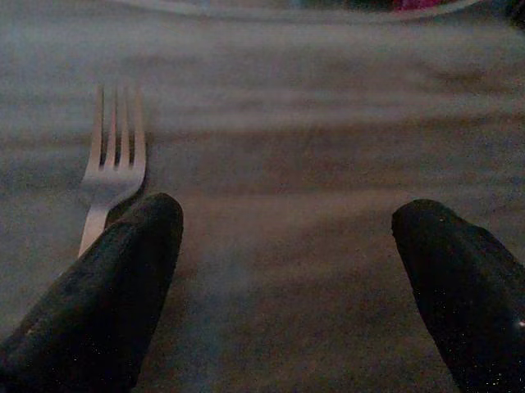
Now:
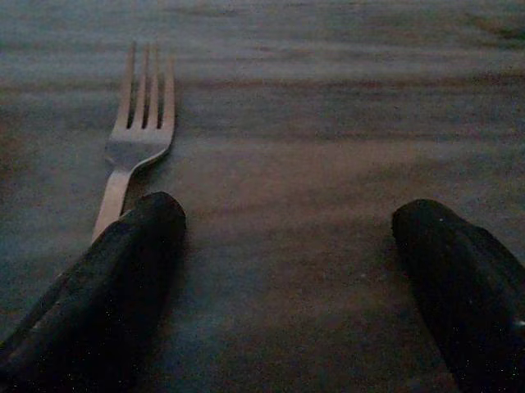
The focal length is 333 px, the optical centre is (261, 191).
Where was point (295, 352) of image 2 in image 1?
out of view
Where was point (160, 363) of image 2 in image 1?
out of view
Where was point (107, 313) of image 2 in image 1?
on the gripper
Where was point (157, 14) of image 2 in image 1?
[111, 65]
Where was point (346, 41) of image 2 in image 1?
[303, 89]
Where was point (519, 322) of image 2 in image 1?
on the gripper
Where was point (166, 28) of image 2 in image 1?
[120, 80]
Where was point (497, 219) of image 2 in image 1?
hidden
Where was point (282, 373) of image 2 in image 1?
out of view
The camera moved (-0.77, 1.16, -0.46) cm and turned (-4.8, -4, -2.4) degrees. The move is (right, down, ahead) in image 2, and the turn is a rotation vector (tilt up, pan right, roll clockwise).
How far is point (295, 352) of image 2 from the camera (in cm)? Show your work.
Same point in image 1: out of view, so can't triangulate
Depth ≈ 8.1 cm
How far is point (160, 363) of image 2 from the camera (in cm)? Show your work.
Same point in image 1: out of view, so can't triangulate
Depth ≈ 7.6 cm
